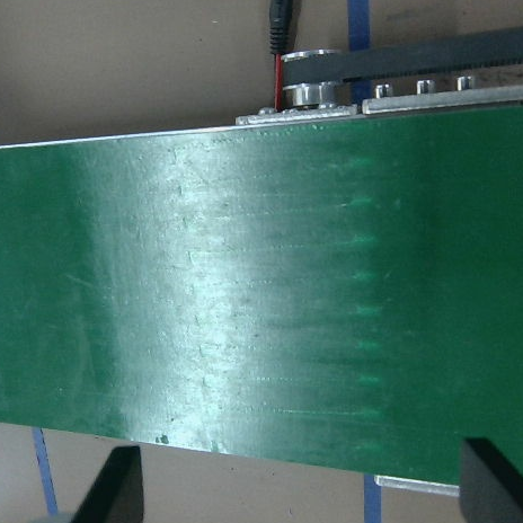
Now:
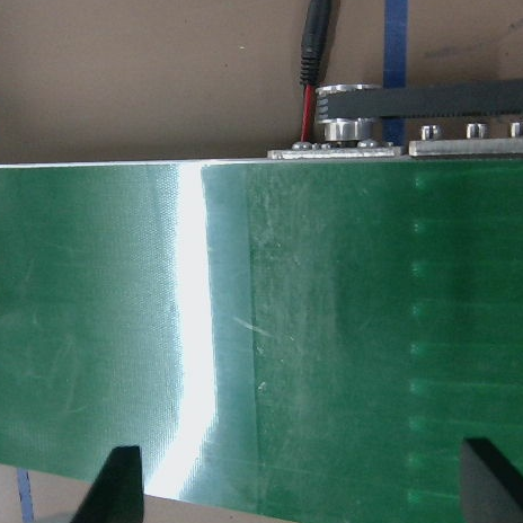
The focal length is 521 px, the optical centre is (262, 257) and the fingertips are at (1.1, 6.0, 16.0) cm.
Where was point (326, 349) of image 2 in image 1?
[301, 299]
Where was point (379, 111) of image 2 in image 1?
[341, 74]
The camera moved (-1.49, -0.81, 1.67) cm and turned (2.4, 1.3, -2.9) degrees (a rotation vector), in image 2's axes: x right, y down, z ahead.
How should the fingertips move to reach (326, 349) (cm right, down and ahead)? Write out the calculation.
Match in image 1: (301, 299)
Lens distortion: small
Corrected for the turn = (301, 299) rotated by (-2.4, -1.3, 2.9) degrees = (287, 323)
Shift in x = 287 - 326 = -39 px
Pixels from centre = 287 - 262 = 25 px
Depth = (focal length * move right - pixels from centre * move ahead) / shift = (521 * (-1.49) - 25 * 1.67) / (-39) = (-776.29 - 41.75) / (-39) = -818.04 / (-39) = 21.0 cm
Right of the camera = (x - centre x) * depth / focal length = (326 - 262) * 21.0 / 521 = 2.6 cm
Down from the camera = (y - centre y) * depth / focal length = (349 - 257) * 21.0 / 521 = 3.7 cm
Offset = (right, down, depth) - fingertips = (2.6, 3.7, 21.0) - (1.1, 6.0, 16.0) = (1.5, -2.3, 5.0) cm
Between the fingers? no
